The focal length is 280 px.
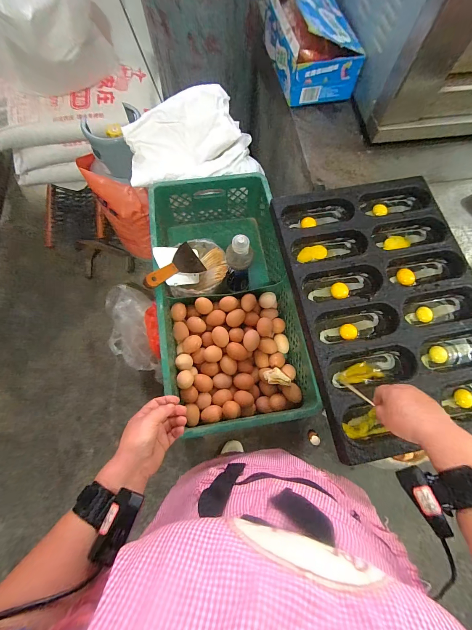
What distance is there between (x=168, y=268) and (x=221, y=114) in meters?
0.449

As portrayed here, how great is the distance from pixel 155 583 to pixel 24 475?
1452mm

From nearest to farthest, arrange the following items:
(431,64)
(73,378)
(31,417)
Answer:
(431,64) → (31,417) → (73,378)

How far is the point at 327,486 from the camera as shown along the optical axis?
0.449 metres

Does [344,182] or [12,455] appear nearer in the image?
[344,182]

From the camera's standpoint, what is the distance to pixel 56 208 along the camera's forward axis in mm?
1258

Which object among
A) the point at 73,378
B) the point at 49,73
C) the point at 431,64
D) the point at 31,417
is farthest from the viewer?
the point at 73,378

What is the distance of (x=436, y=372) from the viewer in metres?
0.568

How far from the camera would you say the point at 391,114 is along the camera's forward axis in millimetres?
762

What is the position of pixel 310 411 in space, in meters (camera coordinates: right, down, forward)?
(0.153, 0.199, 0.576)

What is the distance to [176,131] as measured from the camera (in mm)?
803

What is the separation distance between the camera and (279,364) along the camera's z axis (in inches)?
27.96

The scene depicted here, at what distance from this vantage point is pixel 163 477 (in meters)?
1.165

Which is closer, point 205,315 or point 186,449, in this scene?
point 205,315

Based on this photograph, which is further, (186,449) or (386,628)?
(186,449)

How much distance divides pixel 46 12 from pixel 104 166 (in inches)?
18.84

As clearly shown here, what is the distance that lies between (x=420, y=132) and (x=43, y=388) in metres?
1.821

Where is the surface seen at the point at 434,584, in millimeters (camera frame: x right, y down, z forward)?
(701, 949, 985)

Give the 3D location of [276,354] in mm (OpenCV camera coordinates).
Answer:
(105, 103, 723)

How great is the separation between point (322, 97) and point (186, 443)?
1374mm

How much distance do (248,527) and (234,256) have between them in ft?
1.791

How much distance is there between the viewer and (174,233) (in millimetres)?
905

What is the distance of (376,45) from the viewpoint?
0.750m
